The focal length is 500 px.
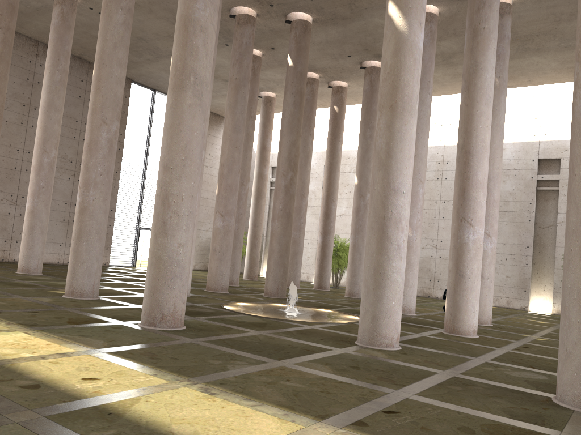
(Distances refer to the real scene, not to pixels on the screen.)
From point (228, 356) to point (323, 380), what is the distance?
5.33ft

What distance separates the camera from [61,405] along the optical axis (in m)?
4.64

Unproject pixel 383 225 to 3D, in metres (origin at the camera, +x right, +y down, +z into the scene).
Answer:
(1.77, 0.15, 9.55)

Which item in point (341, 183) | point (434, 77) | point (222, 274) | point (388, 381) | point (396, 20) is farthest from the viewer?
point (341, 183)

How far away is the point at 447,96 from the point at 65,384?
86.1ft

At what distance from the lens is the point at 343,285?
29.7 m

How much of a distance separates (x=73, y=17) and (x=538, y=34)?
17.2 m

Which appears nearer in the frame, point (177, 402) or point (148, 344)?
point (177, 402)

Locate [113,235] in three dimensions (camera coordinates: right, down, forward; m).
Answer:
(-9.79, 0.99, 27.88)

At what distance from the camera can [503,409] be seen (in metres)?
5.96

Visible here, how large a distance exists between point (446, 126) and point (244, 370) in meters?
23.5

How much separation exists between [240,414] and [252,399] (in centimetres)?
56

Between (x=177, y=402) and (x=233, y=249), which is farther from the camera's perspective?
(x=233, y=249)

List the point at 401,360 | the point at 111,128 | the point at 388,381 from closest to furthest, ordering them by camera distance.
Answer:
1. the point at 388,381
2. the point at 401,360
3. the point at 111,128

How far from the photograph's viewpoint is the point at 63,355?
6497 mm

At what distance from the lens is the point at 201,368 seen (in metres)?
6.54

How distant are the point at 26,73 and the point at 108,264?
10346 millimetres

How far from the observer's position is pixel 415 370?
25.3 feet

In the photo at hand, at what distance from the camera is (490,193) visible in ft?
51.4

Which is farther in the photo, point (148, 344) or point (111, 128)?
point (111, 128)

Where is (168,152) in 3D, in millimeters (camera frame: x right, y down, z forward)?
(-2280, -1217, 9425)

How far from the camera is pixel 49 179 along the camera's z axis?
18285 millimetres

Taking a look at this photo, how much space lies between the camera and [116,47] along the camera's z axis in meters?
12.9
